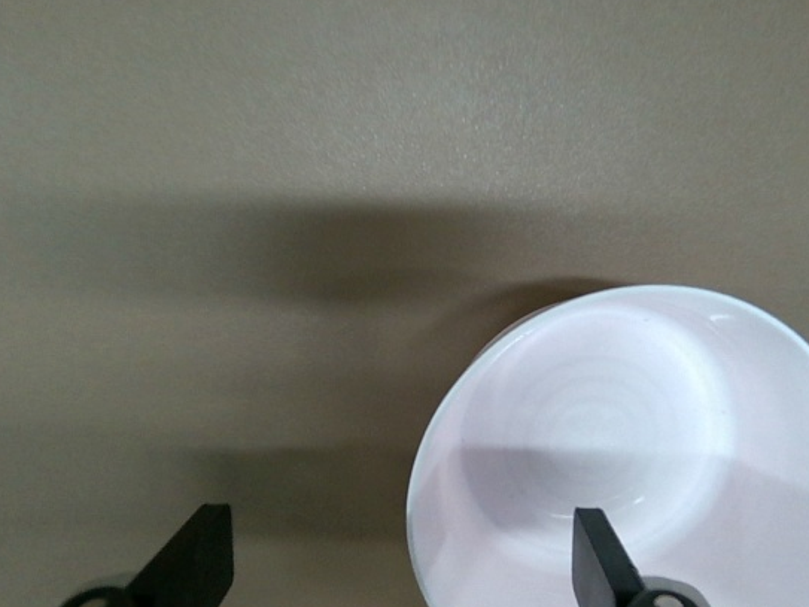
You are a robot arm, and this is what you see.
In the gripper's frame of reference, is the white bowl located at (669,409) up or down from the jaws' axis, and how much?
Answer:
The up/down move of the end effector in its own frame that lines it up with the white bowl located at (669,409) is 25 mm up.
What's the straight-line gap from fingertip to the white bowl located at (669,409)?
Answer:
Around 91 mm to the white bowl located at (669,409).
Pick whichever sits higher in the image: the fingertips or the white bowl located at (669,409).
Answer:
In the image, the white bowl located at (669,409) appears higher than the fingertips.
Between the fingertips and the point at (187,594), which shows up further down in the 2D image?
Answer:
In the 2D image, the point at (187,594) appears further down.
